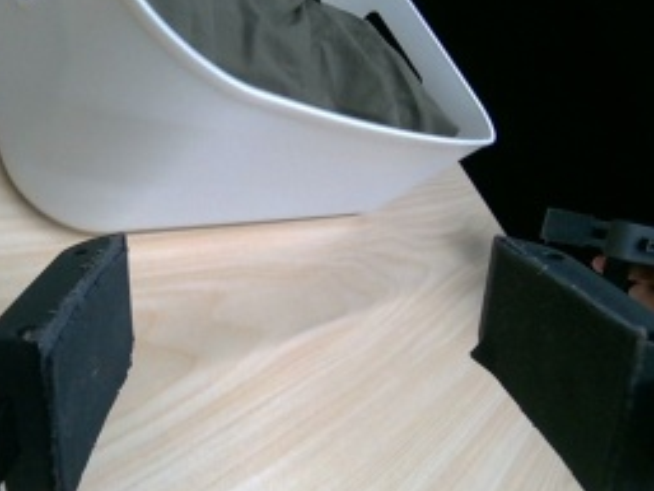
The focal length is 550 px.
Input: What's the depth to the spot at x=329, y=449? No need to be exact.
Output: roughly 24 centimetres
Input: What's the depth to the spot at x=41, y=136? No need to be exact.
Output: roughly 17 centimetres
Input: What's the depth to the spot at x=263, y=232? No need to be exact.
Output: roughly 29 centimetres
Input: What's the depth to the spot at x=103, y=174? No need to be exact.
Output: roughly 17 centimetres
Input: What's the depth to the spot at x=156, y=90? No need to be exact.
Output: roughly 15 centimetres
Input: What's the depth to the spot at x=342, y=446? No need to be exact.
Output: roughly 25 centimetres
